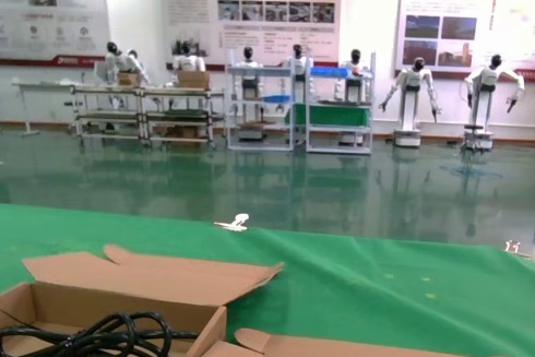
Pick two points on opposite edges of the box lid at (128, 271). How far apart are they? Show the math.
Actual span ≈ 31.1 cm
Opposite edges: (24, 260), (258, 286)
Apparent span = √((258 - 24)² + (286 - 260)²) = 235 px
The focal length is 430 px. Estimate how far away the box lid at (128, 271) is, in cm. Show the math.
Distance = focal length × actual span / apparent span = 430 × 31.1 / 235 = 56.9 cm
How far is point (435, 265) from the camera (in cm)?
75.2
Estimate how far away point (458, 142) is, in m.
6.130
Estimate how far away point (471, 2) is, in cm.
555.3
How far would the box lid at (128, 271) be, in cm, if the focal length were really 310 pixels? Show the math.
Distance = focal length × actual span / apparent span = 310 × 31.1 / 235 = 41.0 cm
